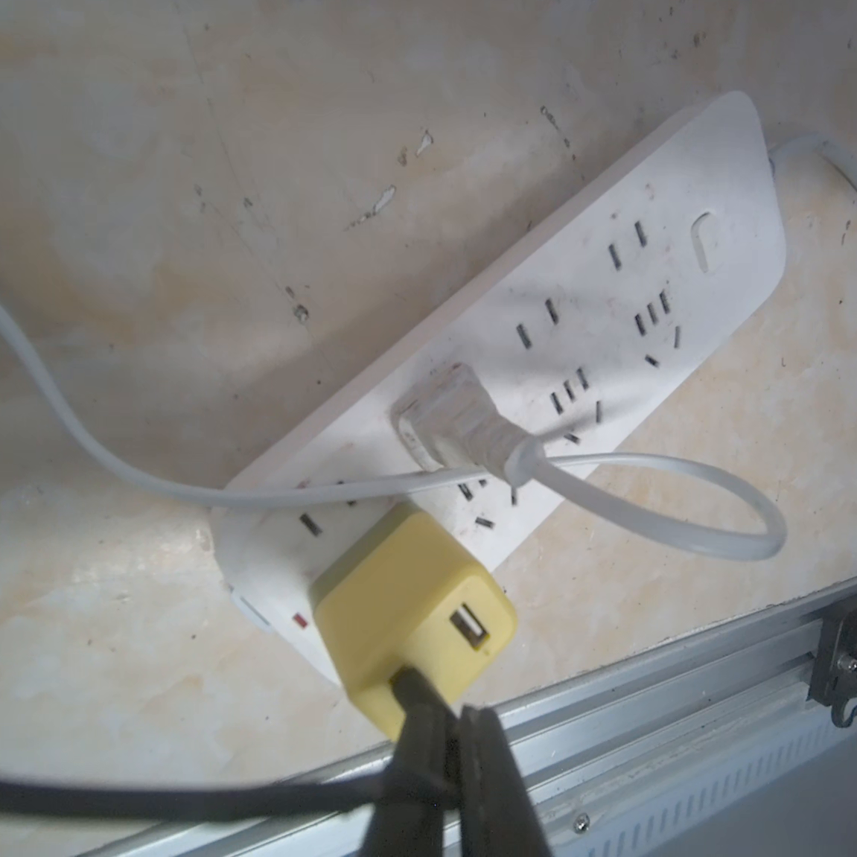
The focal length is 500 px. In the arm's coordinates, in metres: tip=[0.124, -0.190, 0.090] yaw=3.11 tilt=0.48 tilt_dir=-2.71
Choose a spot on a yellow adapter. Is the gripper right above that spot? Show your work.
Yellow adapter: at (415, 607)
Spot straight below the gripper: (378, 621)
Offset right in the picture ≈ 0.008 m
Offset up in the picture ≈ 0.003 m
Picture right, in the arm's axes = (cos(yaw), sin(yaw)) = (cos(3.11), sin(3.11)) = (-1.000, 0.032)
Picture up, in the arm's axes = (-sin(yaw), cos(yaw)) = (-0.032, -1.000)
Move = offset right × picture right + offset up × picture up = 0.008 × (-1.000, 0.032) + 0.003 × (-0.032, -1.000) = (-0.008, -0.003) m
New position = tip + move = (0.124, -0.190) + (-0.008, -0.003) = (0.116, -0.193) m
Distance to move = √((-0.008)² + (-0.003)²) = 0.009 m
Lined up (within 0.02 m)? 0.009 < 0.02, so yes
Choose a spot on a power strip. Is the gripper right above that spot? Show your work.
Power strip: at (669, 272)
Spot straight below the gripper: (378, 621)
Offset right in the picture ≈ 0.121 m
Offset up in the picture ≈ 0.076 m
Picture right, in the arm's axes = (cos(yaw), sin(yaw)) = (cos(3.11), sin(3.11)) = (-1.000, 0.032)
Picture up, in the arm's axes = (-sin(yaw), cos(yaw)) = (-0.032, -1.000)
Move = offset right × picture right + offset up × picture up = 0.121 × (-1.000, 0.032) + 0.076 × (-0.032, -1.000) = (-0.123, -0.072) m
New position = tip + move = (0.124, -0.190) + (-0.123, -0.072) = (0.001, -0.262) m
Distance to move = √((-0.123)² + (-0.072)²) = 0.143 m
Lined up (within 0.02 m)? 0.143 ≥ 0.02, so no
